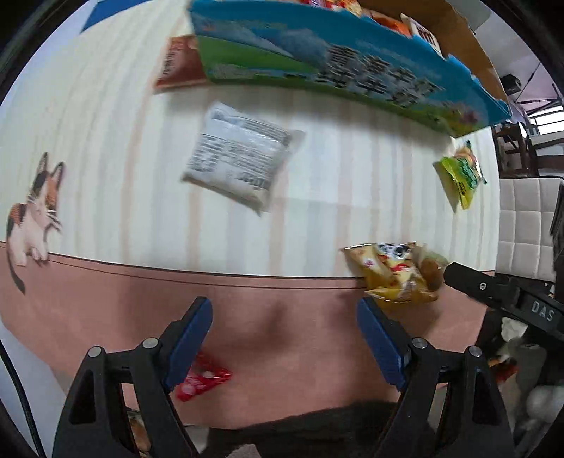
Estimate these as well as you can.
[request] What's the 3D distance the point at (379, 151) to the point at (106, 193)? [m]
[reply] About 0.289 m, straight-line.
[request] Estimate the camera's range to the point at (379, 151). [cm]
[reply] I'd say 19.8 cm.
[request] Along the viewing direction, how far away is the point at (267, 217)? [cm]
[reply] I'd estimate 19.0 cm.
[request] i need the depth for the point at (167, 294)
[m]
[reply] Somewhere near 0.185 m.
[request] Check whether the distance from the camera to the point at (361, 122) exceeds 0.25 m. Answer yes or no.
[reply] no
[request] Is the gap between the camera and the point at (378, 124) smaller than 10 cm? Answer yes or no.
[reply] no
